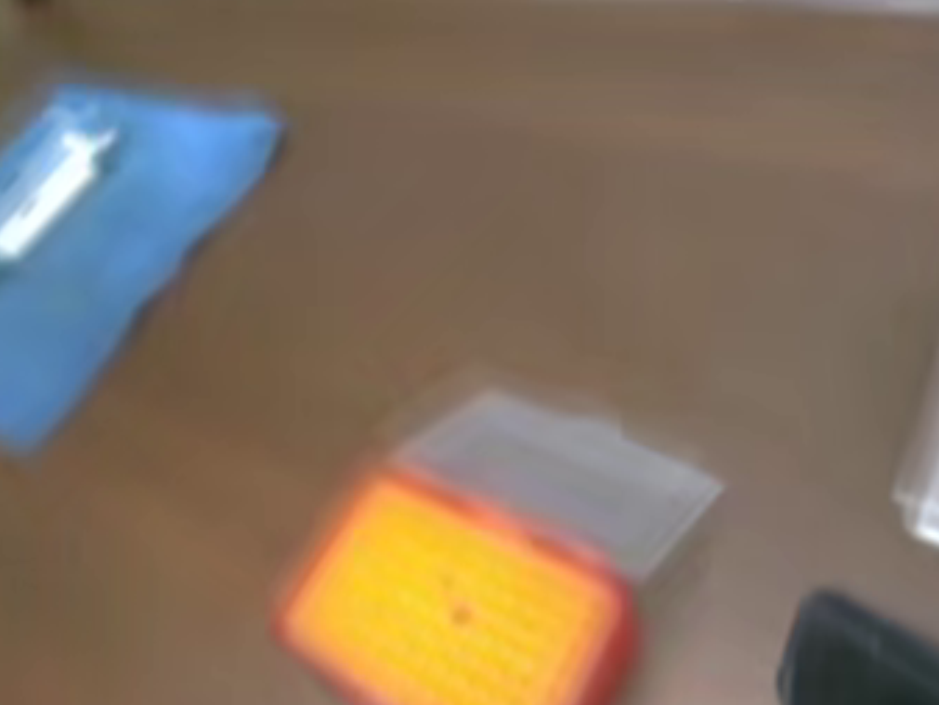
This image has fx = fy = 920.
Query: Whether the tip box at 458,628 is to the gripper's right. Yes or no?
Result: yes
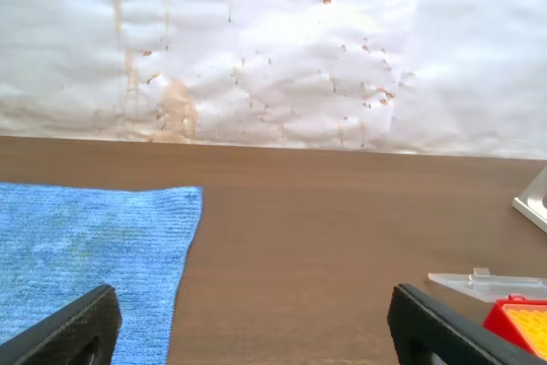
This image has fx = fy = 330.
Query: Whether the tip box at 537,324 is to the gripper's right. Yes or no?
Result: yes
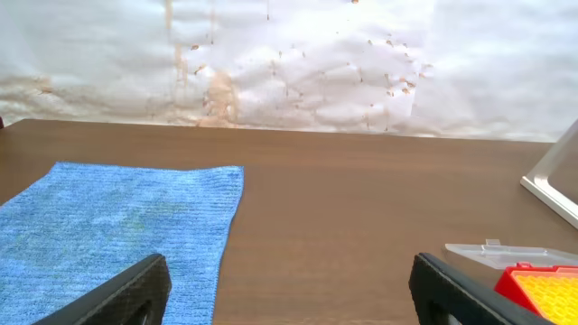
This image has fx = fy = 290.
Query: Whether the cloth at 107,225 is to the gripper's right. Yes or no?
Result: no
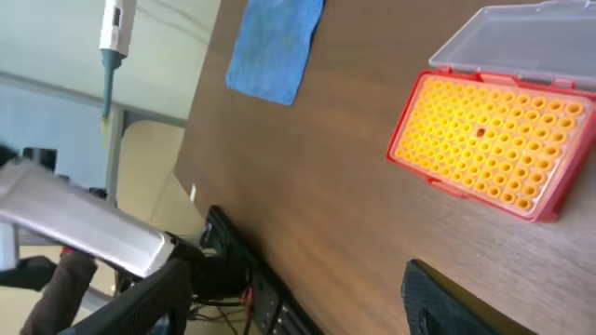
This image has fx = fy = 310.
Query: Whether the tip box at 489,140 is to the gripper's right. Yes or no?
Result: yes
